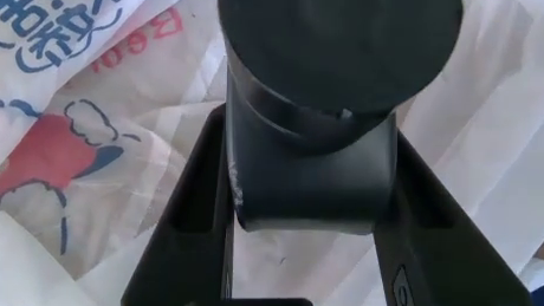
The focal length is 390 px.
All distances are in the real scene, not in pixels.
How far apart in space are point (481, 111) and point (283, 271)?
0.092 metres

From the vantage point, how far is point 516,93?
0.129 meters

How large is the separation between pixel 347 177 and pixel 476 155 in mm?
63

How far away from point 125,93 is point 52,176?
0.162 feet

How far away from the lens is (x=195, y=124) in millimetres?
177

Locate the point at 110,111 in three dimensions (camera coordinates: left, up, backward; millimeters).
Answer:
(75, 19, -174)

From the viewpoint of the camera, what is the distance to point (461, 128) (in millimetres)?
138

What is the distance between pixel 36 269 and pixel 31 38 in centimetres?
10.1

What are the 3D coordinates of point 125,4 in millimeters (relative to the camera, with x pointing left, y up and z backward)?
(69, 70, -174)

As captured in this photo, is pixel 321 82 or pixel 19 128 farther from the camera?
pixel 19 128

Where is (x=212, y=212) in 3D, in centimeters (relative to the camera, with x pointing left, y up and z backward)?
(1.4, -1.4, -8.8)

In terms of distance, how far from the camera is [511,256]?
0.338 feet

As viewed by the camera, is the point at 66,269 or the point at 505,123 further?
the point at 66,269

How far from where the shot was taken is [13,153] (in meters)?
0.166

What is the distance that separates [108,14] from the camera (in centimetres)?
17.2

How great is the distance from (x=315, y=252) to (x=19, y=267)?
0.121 m

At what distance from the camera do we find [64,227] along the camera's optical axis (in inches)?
6.69

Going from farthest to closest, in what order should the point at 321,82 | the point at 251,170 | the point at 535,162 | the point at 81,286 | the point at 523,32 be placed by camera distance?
1. the point at 81,286
2. the point at 523,32
3. the point at 535,162
4. the point at 251,170
5. the point at 321,82

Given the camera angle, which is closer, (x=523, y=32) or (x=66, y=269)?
(x=523, y=32)

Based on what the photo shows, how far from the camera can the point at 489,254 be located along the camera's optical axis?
78mm

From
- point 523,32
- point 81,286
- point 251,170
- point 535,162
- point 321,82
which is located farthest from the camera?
point 81,286

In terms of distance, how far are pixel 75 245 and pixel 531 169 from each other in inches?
6.93

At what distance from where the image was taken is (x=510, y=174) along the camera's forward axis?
4.39 inches
